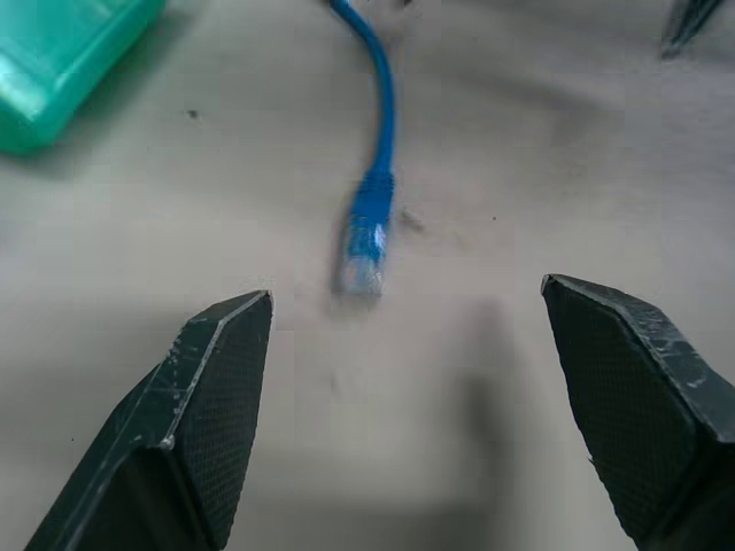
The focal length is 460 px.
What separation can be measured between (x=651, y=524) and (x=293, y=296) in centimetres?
8.2

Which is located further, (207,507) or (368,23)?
(368,23)

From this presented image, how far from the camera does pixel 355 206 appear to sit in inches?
4.97

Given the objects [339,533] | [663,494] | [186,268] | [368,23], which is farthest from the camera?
[368,23]

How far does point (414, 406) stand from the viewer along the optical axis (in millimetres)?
100

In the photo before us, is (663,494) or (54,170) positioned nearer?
(663,494)

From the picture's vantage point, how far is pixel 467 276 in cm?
11.7

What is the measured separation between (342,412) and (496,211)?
0.07 m

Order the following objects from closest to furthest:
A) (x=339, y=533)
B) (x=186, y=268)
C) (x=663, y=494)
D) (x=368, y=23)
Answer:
(x=663, y=494)
(x=339, y=533)
(x=186, y=268)
(x=368, y=23)

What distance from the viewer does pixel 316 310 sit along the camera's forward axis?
0.11 meters

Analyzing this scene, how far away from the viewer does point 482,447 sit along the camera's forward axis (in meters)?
0.10

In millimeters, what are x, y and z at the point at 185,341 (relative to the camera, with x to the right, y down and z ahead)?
(-28, 10, 70)

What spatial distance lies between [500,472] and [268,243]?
0.08 meters

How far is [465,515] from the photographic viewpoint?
9.0 centimetres

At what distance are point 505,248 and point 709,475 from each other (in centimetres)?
7.4

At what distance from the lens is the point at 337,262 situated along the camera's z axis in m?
0.12

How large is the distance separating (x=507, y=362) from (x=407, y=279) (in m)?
0.03

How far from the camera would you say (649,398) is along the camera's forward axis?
65 millimetres

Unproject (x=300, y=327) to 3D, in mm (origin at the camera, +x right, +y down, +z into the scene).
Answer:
(-16, 12, 108)

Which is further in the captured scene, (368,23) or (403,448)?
(368,23)

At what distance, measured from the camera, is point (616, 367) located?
0.07m

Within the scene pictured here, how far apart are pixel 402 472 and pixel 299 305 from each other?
4.5 cm

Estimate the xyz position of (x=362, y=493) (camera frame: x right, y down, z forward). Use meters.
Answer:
(-0.001, 0.043, 0.089)
